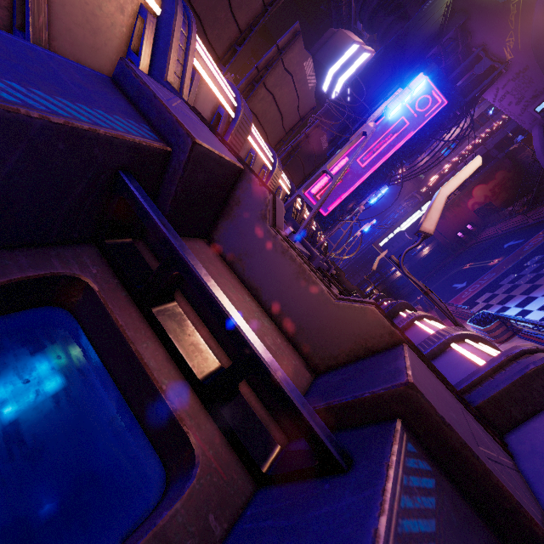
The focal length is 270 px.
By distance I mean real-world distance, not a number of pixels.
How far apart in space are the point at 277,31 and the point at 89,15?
282 feet

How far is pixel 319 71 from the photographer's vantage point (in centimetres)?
4869

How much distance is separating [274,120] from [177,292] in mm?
11048

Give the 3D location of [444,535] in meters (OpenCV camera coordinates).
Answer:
(0.53, 0.80, 0.83)

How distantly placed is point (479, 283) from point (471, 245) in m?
18.5

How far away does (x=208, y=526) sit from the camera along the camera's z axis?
93 cm

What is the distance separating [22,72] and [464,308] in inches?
692

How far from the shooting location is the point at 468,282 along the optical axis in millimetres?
23062

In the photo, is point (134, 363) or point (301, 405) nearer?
point (301, 405)

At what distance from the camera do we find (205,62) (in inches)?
121

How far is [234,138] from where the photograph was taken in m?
3.97

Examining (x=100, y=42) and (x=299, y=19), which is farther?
(x=299, y=19)

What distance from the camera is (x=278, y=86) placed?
9.47 m

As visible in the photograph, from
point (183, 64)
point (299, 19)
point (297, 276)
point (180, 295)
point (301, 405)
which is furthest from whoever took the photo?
point (299, 19)

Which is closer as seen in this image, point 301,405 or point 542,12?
point 301,405

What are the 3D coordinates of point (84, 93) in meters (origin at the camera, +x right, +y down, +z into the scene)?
(-0.89, -0.85, 1.29)

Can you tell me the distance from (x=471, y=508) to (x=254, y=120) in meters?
11.1

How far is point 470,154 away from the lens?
132 feet

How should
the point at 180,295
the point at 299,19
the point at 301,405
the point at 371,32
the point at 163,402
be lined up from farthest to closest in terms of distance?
the point at 299,19, the point at 371,32, the point at 180,295, the point at 163,402, the point at 301,405

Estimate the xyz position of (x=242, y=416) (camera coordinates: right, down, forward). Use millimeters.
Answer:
(-130, 643, 1207)

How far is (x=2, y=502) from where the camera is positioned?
855mm

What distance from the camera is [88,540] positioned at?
2.98ft

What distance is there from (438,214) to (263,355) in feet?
13.6
